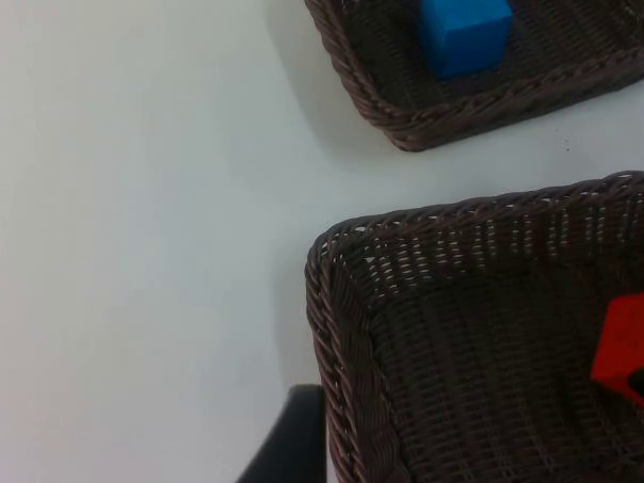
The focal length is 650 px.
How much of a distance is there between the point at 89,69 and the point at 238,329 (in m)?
0.263

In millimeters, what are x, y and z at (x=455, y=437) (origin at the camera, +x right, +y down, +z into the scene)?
(78, 114, 381)

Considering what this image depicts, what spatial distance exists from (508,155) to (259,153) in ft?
0.608

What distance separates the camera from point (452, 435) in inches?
15.02

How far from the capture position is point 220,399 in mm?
407

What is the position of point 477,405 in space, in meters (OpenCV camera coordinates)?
(0.092, 0.098, 0.389)

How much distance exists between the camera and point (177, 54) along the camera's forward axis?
1.784ft

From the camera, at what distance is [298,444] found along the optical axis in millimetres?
90

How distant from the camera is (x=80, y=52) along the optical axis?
547mm

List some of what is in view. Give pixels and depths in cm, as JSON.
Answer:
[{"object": "white table", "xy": [135, 218], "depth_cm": 47.1}, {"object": "blue cube", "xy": [465, 26], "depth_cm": 45.6}]

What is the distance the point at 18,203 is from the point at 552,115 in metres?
0.402

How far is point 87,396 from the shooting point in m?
0.410

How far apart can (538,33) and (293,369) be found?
326mm

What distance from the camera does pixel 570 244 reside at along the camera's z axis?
419 millimetres

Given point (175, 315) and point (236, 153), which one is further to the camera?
point (236, 153)

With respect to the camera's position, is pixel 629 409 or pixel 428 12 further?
pixel 428 12

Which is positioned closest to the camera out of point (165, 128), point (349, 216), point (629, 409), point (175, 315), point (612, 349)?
point (612, 349)

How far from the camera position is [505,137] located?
496 millimetres
